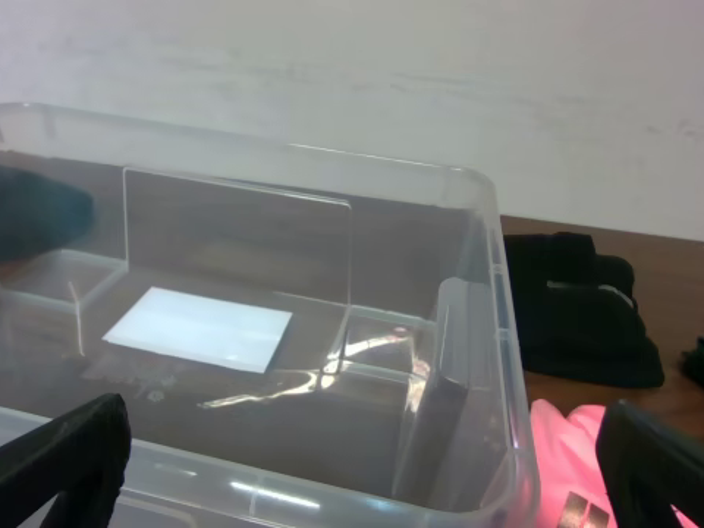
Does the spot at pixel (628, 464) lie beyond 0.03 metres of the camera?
yes

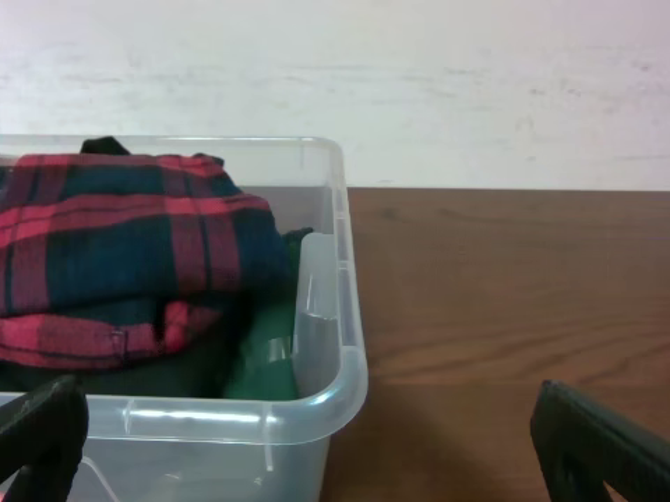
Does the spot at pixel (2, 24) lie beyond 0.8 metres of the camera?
no

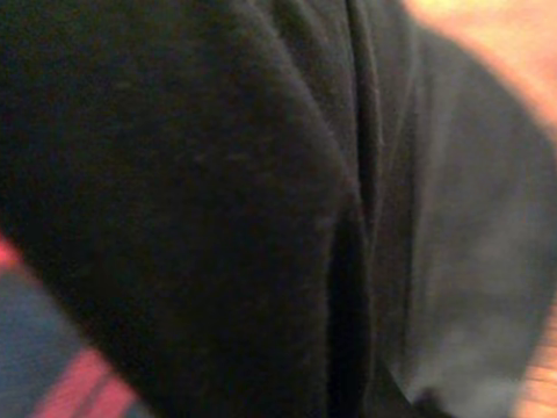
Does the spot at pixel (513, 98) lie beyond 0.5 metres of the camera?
no

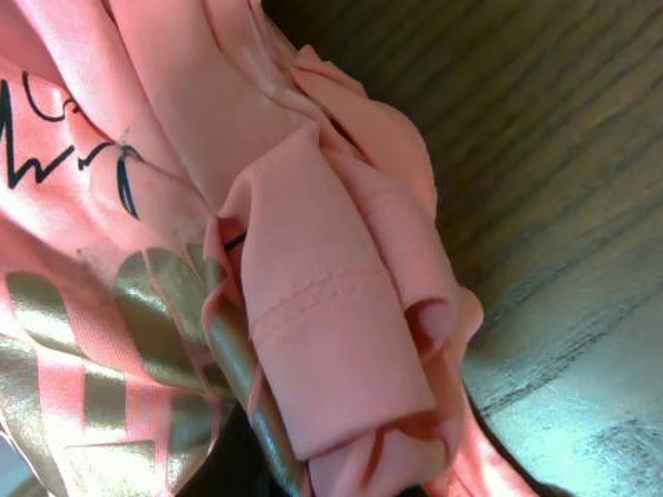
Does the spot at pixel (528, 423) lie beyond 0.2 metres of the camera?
no

